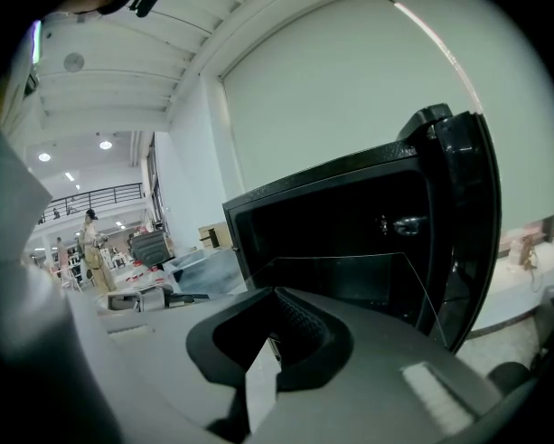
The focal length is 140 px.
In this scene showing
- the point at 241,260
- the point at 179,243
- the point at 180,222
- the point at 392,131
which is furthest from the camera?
the point at 179,243

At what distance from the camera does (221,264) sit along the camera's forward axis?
883 millimetres

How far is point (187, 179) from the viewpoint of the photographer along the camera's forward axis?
4.473 ft

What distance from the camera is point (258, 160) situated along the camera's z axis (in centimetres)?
99.8

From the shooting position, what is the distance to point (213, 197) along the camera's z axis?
3.603ft

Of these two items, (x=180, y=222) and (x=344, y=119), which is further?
(x=180, y=222)

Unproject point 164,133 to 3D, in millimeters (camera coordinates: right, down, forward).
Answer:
(-1889, -1486, 1656)

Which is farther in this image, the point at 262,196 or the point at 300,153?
the point at 300,153

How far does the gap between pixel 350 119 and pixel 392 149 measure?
0.73 meters

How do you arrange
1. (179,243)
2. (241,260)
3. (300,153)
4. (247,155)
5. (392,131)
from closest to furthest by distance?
(241,260) < (392,131) < (300,153) < (247,155) < (179,243)

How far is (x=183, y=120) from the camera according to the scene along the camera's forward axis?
1221 millimetres

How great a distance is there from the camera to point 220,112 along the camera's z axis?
3.275 feet

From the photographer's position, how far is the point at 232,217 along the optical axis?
0.922 feet

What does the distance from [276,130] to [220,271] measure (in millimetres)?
1046

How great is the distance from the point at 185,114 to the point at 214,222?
4.395 feet

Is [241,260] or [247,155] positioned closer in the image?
[241,260]

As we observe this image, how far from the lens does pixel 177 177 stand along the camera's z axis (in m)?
1.54

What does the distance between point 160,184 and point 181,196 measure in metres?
1.31

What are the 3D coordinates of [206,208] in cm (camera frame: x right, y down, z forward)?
(-67.1, -13.0, 121.5)

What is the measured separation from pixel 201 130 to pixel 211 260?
1137mm

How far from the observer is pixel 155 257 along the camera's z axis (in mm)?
1489

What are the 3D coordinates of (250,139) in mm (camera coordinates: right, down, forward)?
(-209, -656, 985)

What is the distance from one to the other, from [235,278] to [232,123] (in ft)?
4.33
